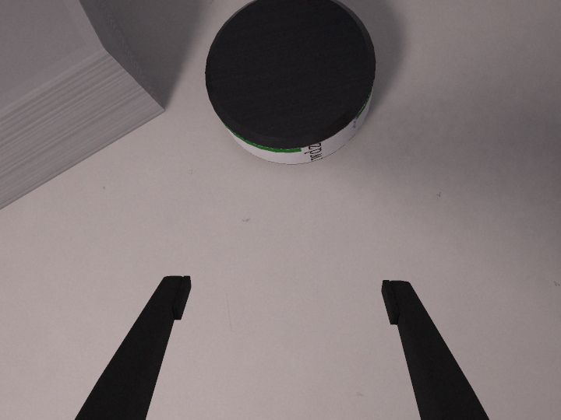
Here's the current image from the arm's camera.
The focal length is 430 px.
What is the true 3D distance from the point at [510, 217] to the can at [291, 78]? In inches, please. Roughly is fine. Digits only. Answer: 5
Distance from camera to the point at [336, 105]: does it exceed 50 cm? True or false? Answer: False
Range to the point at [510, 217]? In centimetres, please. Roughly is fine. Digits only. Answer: 22
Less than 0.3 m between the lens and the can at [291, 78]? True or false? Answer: True
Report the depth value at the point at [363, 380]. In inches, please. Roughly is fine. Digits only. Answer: 8
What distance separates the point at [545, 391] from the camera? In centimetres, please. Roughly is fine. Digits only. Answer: 20
